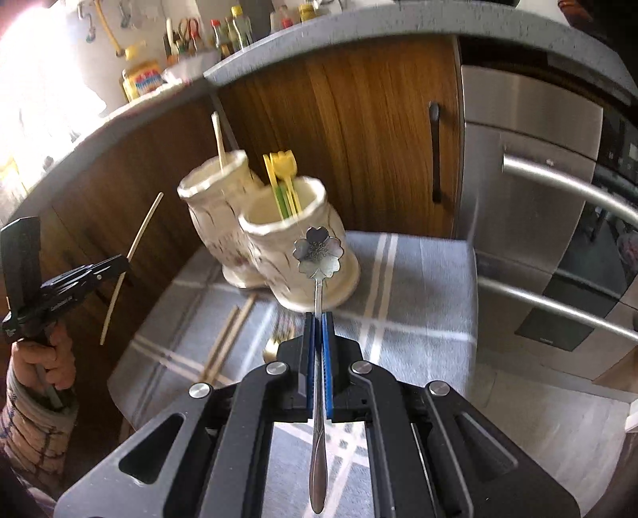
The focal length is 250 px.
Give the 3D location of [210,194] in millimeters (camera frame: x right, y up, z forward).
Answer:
(-99, 62, 207)

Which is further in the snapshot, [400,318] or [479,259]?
[479,259]

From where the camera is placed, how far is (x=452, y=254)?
264mm

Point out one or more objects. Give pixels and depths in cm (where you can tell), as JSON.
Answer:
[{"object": "grey plaid cloth", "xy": [418, 279], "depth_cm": 25.4}, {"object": "metal spoon", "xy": [318, 271], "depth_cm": 13.9}, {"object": "gold-coloured utensil", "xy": [273, 348]}]

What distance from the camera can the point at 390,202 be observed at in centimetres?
39.4

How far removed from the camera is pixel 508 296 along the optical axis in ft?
1.018

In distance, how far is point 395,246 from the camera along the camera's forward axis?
296 millimetres

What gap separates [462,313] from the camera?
21.1cm

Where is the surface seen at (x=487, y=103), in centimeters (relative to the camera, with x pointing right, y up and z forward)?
(20.2, 18.6, 19.0)

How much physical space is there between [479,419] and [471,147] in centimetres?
31.6

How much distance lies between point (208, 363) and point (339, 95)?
0.397m

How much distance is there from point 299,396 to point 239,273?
0.237 meters

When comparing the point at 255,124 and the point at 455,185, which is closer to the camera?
the point at 455,185

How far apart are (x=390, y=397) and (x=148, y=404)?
12.16 inches

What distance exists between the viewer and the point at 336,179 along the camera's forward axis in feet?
1.404

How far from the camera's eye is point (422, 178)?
1.078ft

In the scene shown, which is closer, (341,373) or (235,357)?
(341,373)

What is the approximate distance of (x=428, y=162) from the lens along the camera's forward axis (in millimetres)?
303
